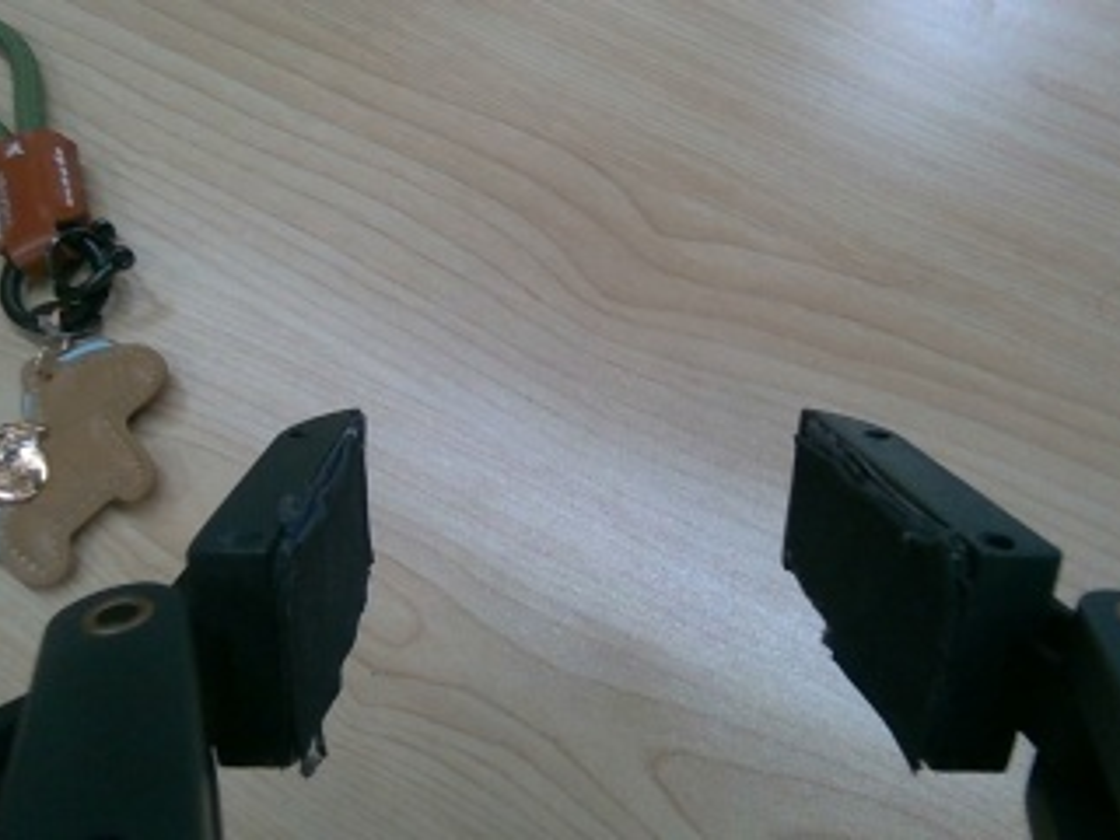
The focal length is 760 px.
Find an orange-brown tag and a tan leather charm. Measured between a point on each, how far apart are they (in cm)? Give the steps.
Orange-brown tag: at (33, 169), depth ≈ 19.3 cm
Tan leather charm: at (89, 383), depth ≈ 17.8 cm
Offset across the image ≈ 6.0 cm
Depth offset = 19.3 − 17.8 = 1.5 cm
Distance = √(offset across the image² + depth offset²) = √(6.0² + 1.5²) = 6.2 cm
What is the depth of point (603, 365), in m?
0.19
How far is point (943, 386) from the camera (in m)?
0.19
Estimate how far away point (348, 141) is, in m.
0.21
